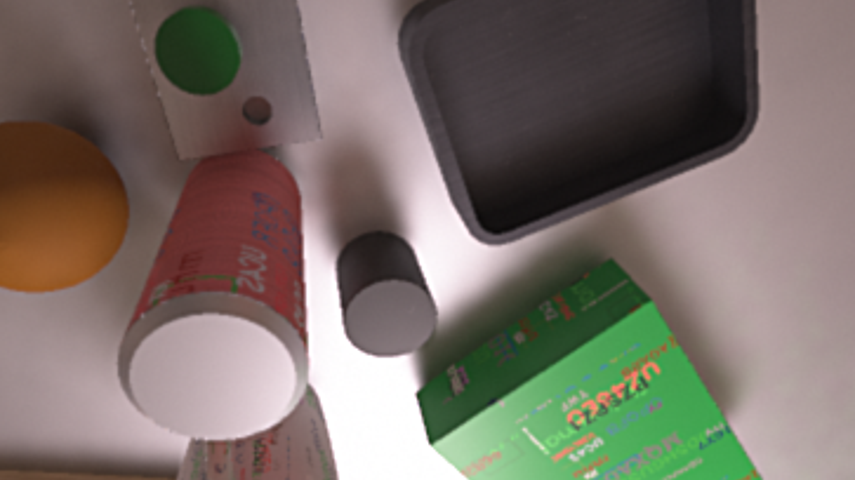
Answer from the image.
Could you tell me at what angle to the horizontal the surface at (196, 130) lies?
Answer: Roughly 0°
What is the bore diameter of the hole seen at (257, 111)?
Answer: Roughly 12 millimeters
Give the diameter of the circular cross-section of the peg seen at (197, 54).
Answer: Roughly 29 millimeters
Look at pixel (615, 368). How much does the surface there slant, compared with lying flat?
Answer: Roughly 0°
